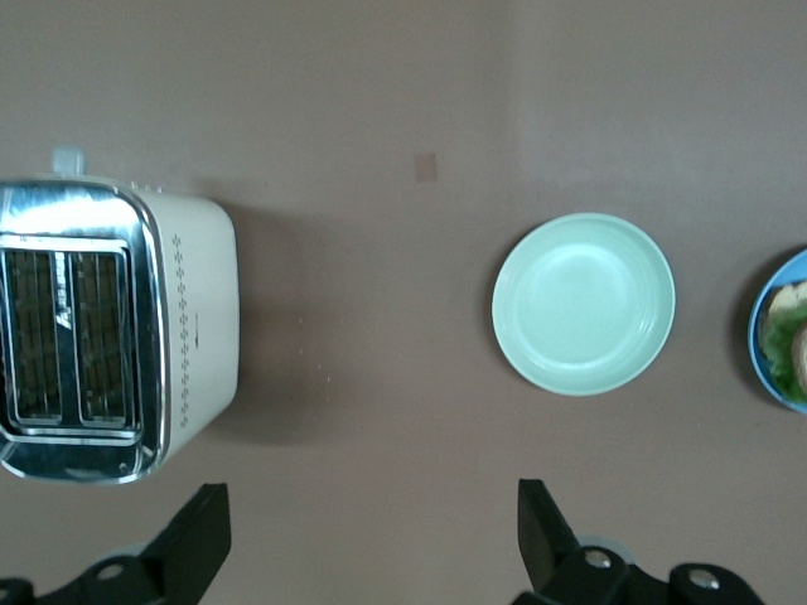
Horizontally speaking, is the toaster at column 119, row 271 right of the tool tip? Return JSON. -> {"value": false}
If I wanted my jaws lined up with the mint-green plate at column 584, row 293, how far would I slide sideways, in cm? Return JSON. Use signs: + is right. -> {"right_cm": 20.7}
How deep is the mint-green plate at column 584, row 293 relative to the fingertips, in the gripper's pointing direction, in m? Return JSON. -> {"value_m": 0.386}
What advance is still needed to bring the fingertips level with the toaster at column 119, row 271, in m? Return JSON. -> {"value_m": 0.215}
